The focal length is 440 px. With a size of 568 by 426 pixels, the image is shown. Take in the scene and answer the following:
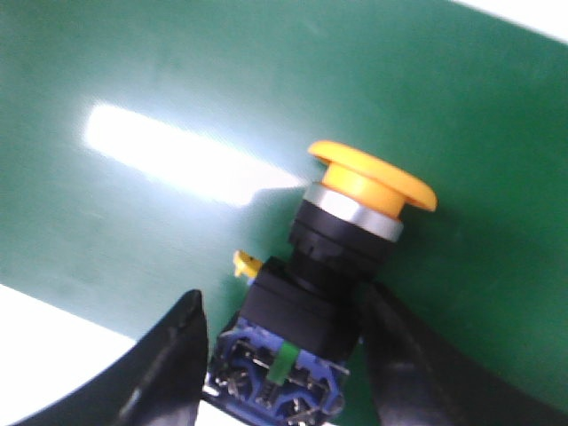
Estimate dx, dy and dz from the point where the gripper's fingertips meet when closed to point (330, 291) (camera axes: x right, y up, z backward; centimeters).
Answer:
(0.9, 1.0, 0.8)

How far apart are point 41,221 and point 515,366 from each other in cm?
17.4

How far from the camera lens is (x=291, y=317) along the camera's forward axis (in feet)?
0.349

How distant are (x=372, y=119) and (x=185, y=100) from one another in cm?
6.6

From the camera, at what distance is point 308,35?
0.152 m

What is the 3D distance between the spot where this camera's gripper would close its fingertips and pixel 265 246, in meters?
0.043

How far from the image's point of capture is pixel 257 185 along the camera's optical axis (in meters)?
0.155

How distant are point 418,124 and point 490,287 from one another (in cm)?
6.1

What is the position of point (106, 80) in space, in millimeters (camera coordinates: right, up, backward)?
(-62, 44, -157)

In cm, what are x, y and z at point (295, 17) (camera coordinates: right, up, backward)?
(0.5, 6.4, -15.2)

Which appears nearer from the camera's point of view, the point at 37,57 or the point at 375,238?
the point at 375,238

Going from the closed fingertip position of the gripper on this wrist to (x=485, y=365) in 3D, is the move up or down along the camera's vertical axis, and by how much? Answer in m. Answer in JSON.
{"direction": "down", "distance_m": 0.024}

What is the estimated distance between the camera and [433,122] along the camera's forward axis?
5.93 inches

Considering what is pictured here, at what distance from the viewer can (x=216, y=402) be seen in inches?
2.67

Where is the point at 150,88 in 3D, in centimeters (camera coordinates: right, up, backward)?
(-4.6, 4.1, -15.6)

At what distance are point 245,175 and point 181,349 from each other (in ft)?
0.248

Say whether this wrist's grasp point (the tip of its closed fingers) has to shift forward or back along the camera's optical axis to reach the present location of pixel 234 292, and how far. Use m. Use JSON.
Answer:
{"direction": "forward", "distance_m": 0.039}

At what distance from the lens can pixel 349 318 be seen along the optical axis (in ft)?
0.309

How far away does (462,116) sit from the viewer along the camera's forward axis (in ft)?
0.492

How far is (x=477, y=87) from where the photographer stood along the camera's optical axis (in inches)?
5.88

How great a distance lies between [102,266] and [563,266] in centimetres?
16.0

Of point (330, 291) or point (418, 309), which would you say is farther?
point (418, 309)

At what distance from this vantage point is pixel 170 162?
0.512ft

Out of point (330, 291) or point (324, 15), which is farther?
point (324, 15)

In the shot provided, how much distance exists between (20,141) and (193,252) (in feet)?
0.243
